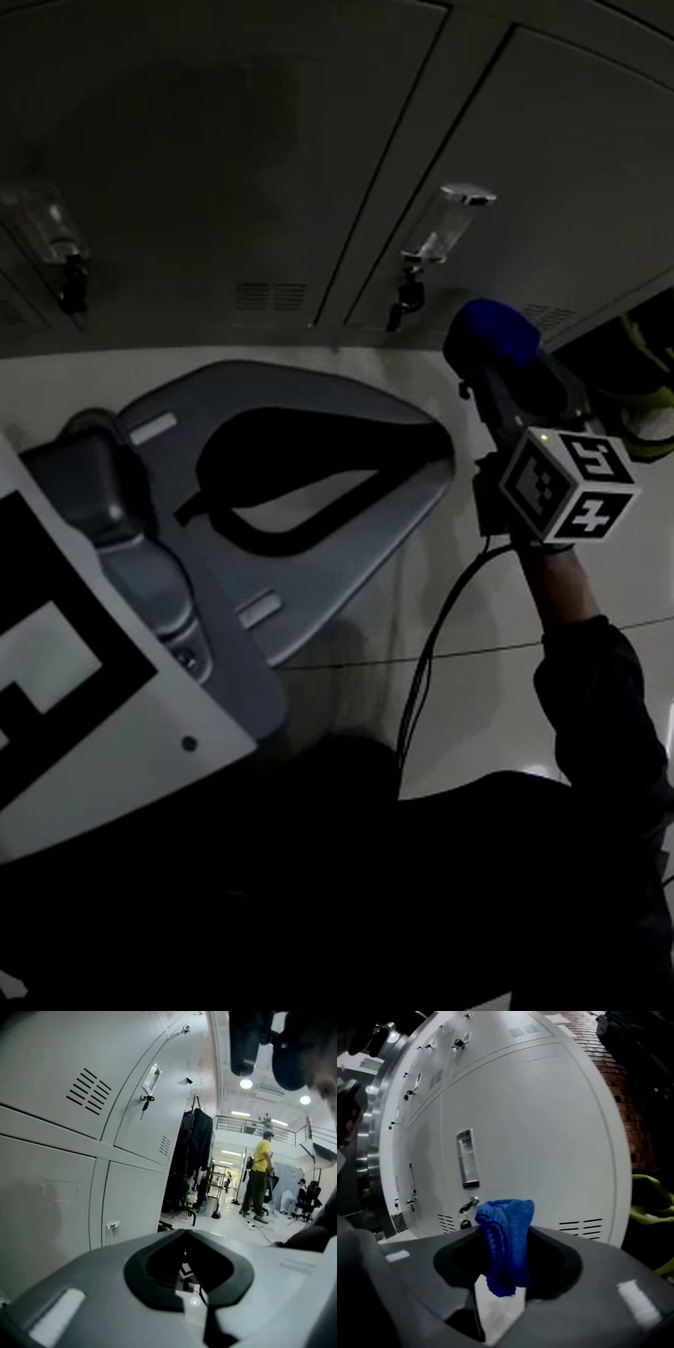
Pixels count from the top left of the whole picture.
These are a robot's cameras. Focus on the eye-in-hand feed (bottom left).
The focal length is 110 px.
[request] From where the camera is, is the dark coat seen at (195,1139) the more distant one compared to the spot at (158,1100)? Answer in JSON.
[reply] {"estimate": true}
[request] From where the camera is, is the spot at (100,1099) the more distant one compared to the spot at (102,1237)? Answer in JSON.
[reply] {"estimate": false}
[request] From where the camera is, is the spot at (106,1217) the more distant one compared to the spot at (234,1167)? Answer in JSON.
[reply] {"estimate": false}
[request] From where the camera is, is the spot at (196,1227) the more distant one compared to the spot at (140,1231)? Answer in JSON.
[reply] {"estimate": true}
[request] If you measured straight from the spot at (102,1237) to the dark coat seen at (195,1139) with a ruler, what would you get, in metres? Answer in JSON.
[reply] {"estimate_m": 1.043}
